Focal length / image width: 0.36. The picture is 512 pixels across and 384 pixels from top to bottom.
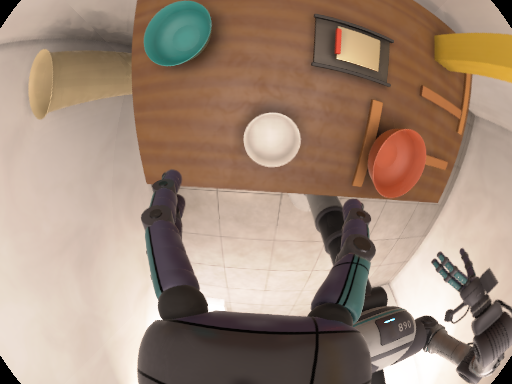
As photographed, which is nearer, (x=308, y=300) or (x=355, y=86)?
(x=355, y=86)

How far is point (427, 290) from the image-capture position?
136.7 centimetres

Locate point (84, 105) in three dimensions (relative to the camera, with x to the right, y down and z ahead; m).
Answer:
(-0.884, -0.446, 0.569)

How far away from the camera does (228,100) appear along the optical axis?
0.343 meters

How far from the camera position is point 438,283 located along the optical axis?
48.09 inches

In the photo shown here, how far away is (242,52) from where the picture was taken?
11.35 inches

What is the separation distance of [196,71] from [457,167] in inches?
97.79

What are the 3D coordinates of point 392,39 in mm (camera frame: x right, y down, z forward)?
(312, -348, 227)

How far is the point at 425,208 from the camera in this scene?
1409mm

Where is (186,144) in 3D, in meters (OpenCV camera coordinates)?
(-0.162, -0.110, 0.395)

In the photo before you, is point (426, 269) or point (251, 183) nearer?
point (251, 183)

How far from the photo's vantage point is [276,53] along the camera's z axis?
28.7cm

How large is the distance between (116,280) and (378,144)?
1505 mm

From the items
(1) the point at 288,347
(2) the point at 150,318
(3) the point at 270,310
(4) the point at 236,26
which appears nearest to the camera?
(1) the point at 288,347

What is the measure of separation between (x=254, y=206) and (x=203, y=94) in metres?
1.175

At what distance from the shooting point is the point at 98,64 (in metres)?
0.396

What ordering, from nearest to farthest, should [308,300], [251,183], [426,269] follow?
[251,183]
[426,269]
[308,300]

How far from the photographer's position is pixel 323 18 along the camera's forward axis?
0.735 feet

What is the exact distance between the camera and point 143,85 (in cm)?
31.8

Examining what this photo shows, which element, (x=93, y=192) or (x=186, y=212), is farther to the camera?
(x=186, y=212)

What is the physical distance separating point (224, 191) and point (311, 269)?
1.342m

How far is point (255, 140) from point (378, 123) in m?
0.287

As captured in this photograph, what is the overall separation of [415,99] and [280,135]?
1.233 feet
